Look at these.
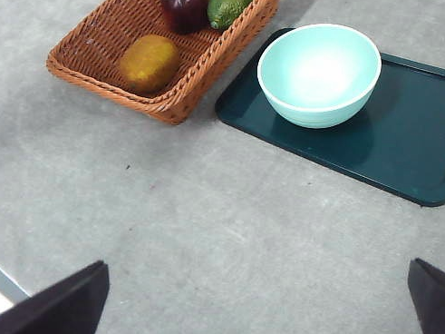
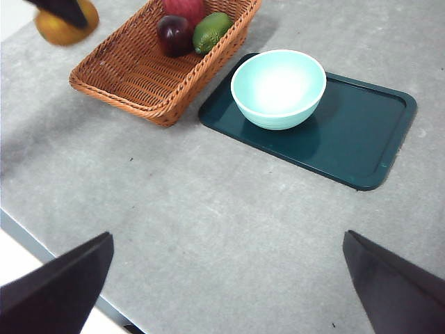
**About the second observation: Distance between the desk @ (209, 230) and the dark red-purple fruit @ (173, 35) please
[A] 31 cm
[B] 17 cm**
A

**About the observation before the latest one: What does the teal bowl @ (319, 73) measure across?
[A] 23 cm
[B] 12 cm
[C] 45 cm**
B

